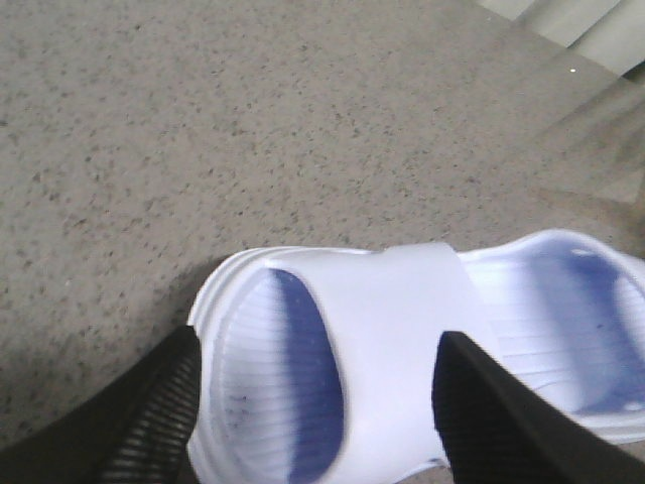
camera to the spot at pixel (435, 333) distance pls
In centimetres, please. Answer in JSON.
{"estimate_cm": 19.5}

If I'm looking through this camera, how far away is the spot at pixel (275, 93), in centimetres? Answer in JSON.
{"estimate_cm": 29.5}

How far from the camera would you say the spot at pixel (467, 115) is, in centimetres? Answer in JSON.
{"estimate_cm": 42.7}

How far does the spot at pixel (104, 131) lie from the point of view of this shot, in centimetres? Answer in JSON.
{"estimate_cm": 21.7}

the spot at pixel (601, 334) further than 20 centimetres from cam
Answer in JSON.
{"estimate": true}

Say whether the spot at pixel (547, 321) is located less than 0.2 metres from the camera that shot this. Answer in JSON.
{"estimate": false}

